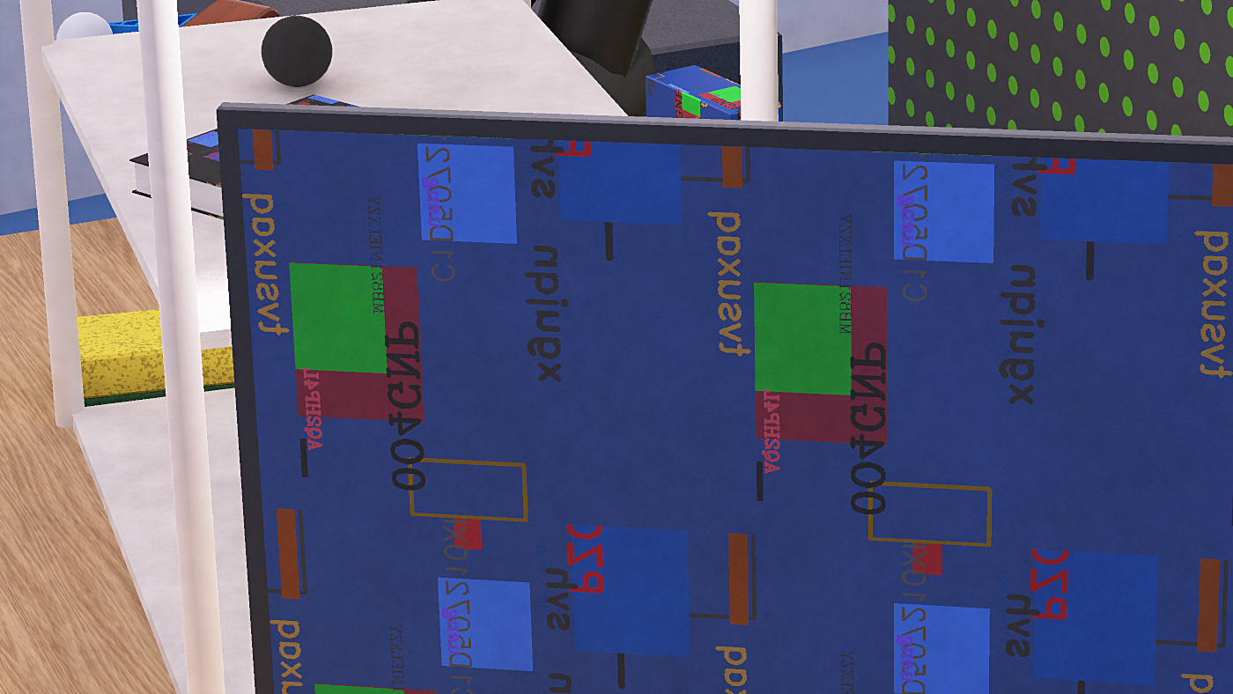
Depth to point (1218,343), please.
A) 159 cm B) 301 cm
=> A
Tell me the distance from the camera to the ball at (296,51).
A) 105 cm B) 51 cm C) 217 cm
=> C
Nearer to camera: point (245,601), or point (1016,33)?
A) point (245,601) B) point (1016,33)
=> A
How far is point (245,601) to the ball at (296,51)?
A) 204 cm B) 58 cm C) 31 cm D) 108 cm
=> C
